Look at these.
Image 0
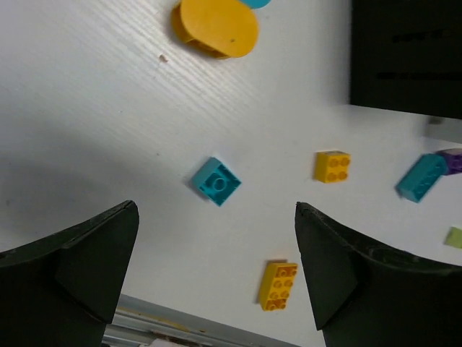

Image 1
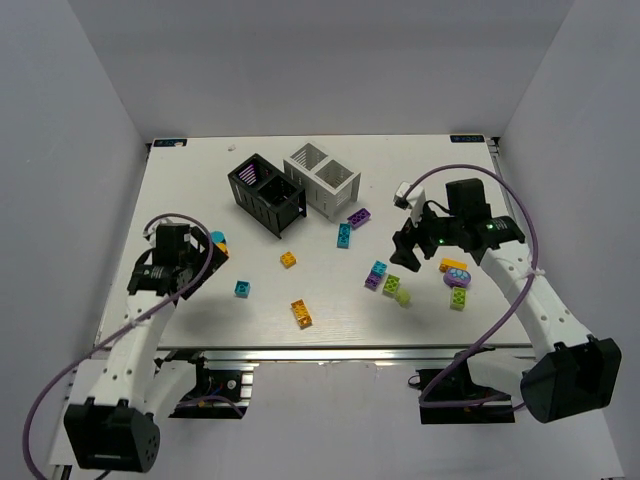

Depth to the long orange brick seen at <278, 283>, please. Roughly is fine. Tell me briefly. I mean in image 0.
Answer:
Approximately 333 mm.
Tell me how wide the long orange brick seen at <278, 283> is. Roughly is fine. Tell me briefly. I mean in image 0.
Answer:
Something like 37 mm.
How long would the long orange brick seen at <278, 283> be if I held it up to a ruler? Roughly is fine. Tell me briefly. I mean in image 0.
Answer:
Maybe 66 mm.
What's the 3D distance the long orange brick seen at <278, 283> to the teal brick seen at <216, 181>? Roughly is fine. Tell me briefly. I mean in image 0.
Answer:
156 mm or so.
